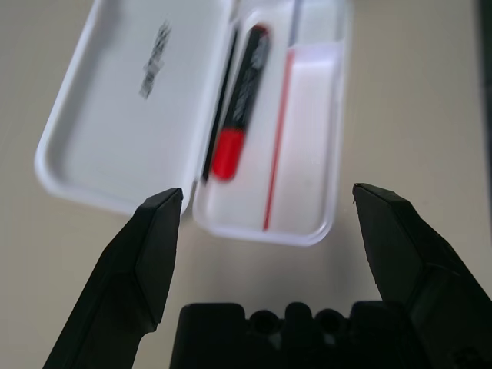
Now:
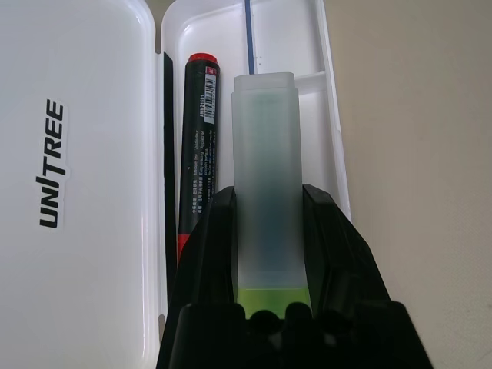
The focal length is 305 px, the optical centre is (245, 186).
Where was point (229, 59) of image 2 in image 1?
[277, 34]
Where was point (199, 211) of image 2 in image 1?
[237, 118]
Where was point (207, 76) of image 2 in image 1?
[260, 40]
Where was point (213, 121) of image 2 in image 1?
[258, 68]
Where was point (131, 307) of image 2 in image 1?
[177, 170]
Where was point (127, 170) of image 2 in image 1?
[194, 86]
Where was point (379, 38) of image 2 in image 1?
[384, 31]
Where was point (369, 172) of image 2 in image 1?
[361, 113]
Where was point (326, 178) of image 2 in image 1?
[329, 112]
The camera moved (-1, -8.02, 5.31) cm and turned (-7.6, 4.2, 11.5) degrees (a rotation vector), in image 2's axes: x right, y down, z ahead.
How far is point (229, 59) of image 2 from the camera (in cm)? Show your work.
Match in image 1: (277, 34)
Lens distortion: small
Corrected for the turn = (277, 34) rotated by (7.6, -4.2, -11.5) degrees = (219, -21)
Parallax in y = -21 - 59 = -80 px
Pixels from centre = -21 - 186 = -207 px
Depth = (focal length * move down - pixels from centre * move ahead) / parallax = (305 * (-8.02) - (-207) * 5.31) / (-80) = (-2446.1 - (-1099.17)) / (-80) = -1346.93 / (-80) = 16.8 cm
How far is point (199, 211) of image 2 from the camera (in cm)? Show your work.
Match in image 1: (237, 118)
Lens distortion: small
Corrected for the turn = (237, 118) rotated by (7.6, -4.2, -11.5) degrees = (196, 79)
Parallax in y = 79 - 211 = -132 px
Pixels from centre = 79 - 186 = -107 px
Depth = (focal length * move down - pixels from centre * move ahead) / parallax = (305 * (-8.02) - (-107) * 5.31) / (-132) = (-2446.1 - (-568.17)) / (-132) = -1877.93 / (-132) = 14.2 cm
